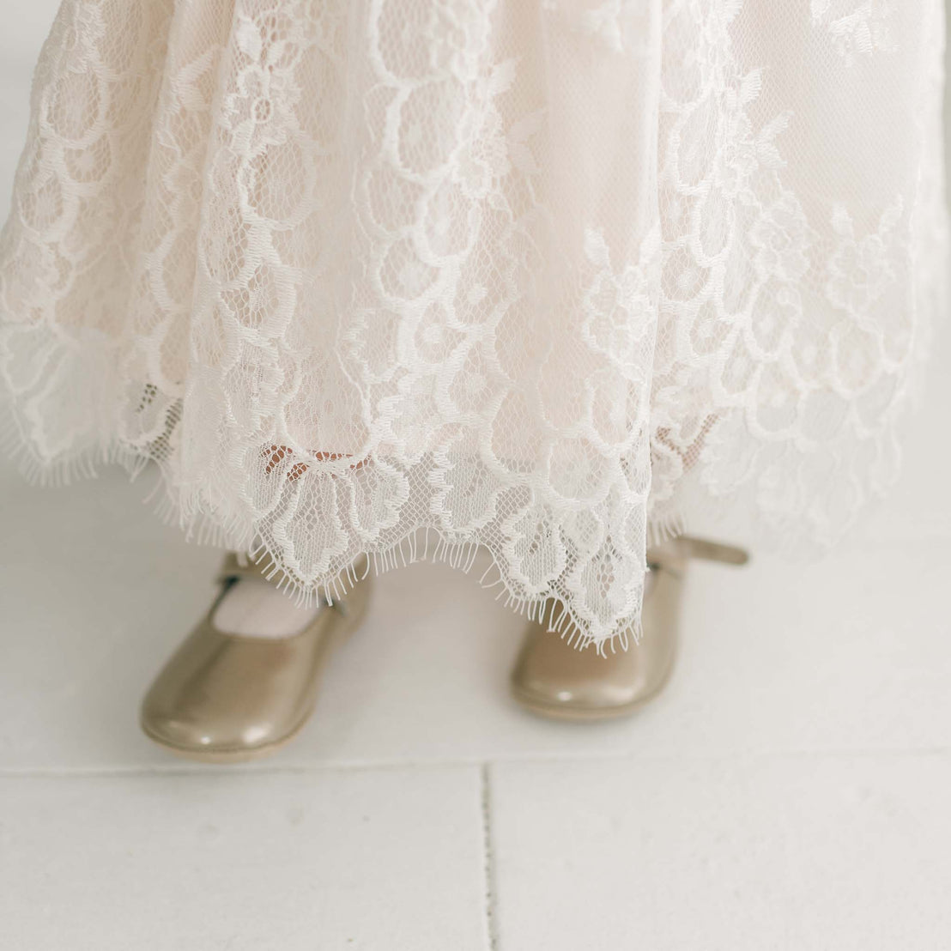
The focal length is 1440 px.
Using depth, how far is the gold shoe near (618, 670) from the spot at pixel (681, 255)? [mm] 161 millimeters
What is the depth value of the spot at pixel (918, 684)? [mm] 541 millimeters
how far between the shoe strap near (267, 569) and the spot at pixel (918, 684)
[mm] 247 millimeters
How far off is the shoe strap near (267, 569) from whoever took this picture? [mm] 491 millimeters
